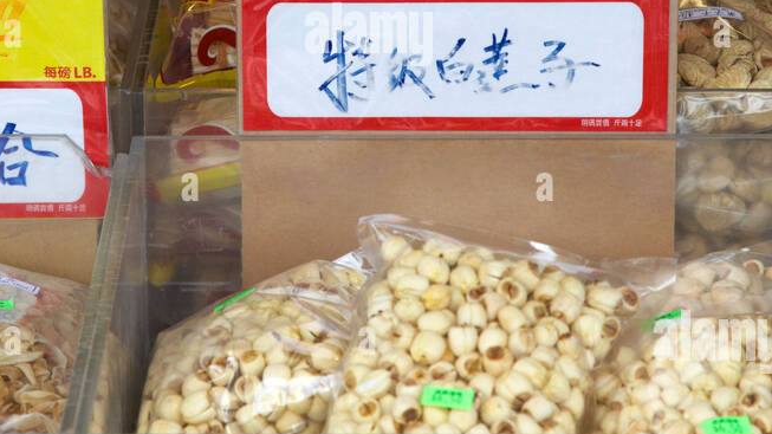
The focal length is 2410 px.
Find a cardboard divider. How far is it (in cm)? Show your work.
Pixel: (455, 193)
Edge pixels: (244, 199), (674, 189)
Apparent size = sqrt((674 - 244)^2 + (199 - 189)^2) = 430 px
Physical size ≈ 18.0 cm
Depth = focal length * physical size / apparent size = 2410 * 18.0 / 430 = 100.9 cm
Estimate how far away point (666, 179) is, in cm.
100.7
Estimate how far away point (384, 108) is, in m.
1.008
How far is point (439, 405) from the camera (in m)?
0.884
